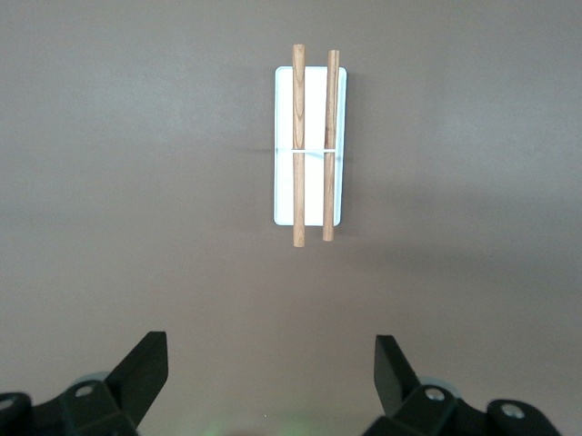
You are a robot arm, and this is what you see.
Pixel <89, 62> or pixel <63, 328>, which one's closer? Looking at pixel <63, 328> and pixel <89, 62>, the camera sits closer to pixel <89, 62>.
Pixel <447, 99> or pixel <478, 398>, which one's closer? Looking at pixel <478, 398> and pixel <447, 99>, the camera sits closer to pixel <447, 99>.
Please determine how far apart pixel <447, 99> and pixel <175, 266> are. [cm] Taking depth into account, pixel <447, 99> and pixel <175, 266> are 51.3 centimetres apart.
